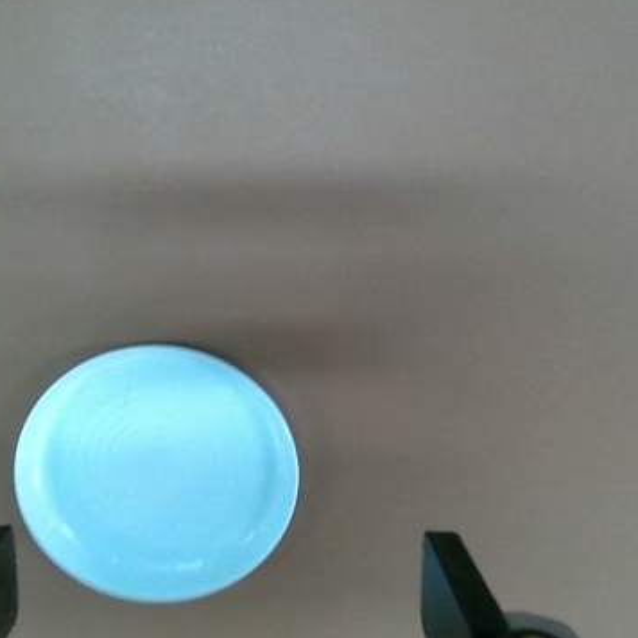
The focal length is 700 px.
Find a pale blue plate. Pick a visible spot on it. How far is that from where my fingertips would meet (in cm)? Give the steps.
Where the fingertips would meet: pixel (225, 549), depth ~ 16.4 cm
Pale blue plate: pixel (156, 474), depth ~ 46.1 cm
Ahead = object depth - fingertip depth = 46.1 - 16.4 = 29.7 cm
Right of the fingertips ~ -6.5 cm
Down from the fingertips ~ 5.8 cm
Distance = sqrt(ahead**2 + right**2 + down**2) = sqrt(29.7**2 + (-6.5)**2 + 5.8**2) = 31.0 cm
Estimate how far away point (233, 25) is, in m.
0.403
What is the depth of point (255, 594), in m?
0.488
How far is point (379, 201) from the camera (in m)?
0.430
